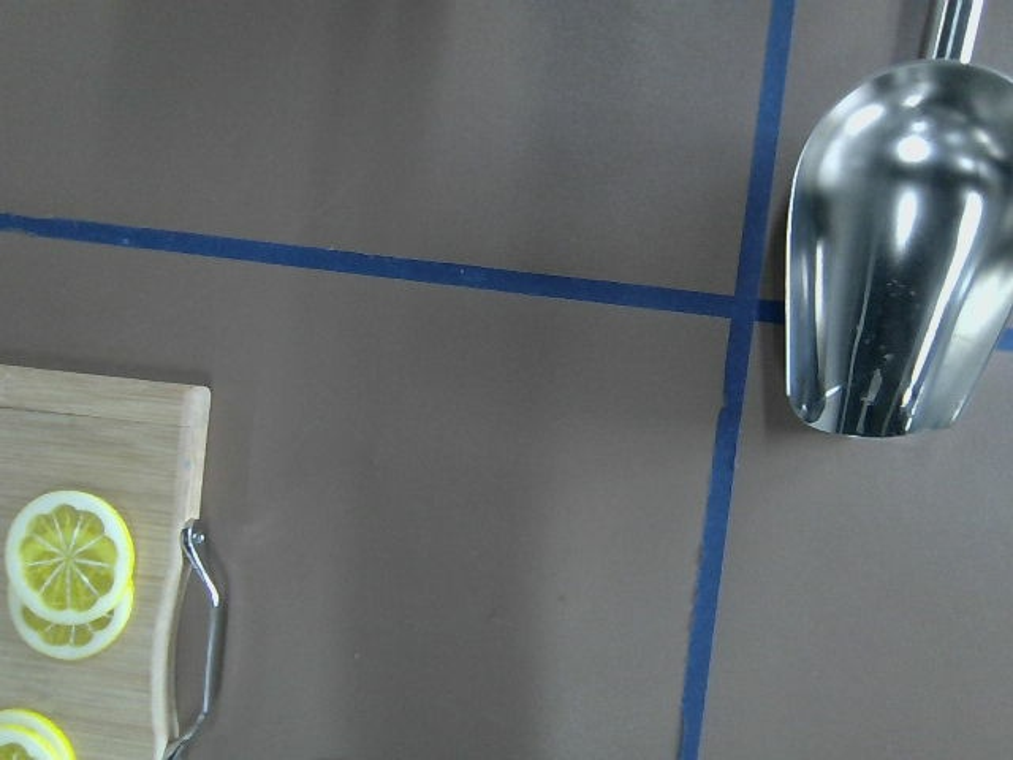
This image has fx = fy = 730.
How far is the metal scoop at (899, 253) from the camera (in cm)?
28.3
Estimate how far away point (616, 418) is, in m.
0.326
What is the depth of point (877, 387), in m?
0.296
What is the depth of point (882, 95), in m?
0.281
